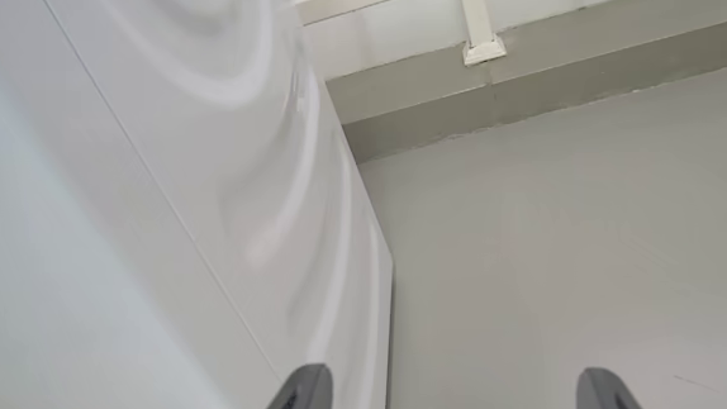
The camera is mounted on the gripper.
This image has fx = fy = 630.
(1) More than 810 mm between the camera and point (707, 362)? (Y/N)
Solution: N
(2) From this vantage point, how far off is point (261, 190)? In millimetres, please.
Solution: It's roughly 408 mm from the lens.
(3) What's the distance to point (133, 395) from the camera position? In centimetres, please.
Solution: I'd say 30.5 cm.
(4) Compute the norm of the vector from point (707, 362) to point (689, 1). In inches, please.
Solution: About 26.8 in apart.
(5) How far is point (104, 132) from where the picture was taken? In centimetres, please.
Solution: Around 27.2 cm.
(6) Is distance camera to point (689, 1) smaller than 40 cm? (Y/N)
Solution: N
